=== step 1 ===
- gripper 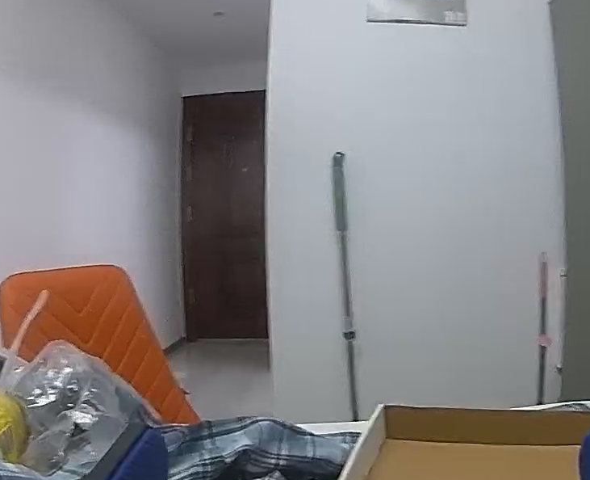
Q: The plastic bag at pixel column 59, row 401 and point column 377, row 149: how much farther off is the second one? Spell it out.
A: four feet
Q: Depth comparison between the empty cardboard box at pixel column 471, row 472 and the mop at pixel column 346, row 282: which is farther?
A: the mop
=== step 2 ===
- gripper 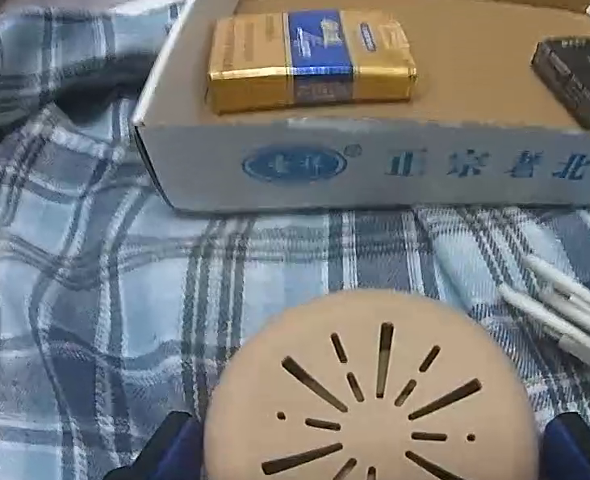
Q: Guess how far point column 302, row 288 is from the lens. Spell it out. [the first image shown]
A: five feet
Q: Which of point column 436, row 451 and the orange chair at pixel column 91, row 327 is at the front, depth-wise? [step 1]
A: point column 436, row 451
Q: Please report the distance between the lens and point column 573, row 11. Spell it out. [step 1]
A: four feet
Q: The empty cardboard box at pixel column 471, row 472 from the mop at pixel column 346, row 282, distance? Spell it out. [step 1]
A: four feet
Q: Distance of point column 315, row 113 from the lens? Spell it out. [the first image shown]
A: five feet
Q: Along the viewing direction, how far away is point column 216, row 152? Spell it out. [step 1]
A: fourteen feet
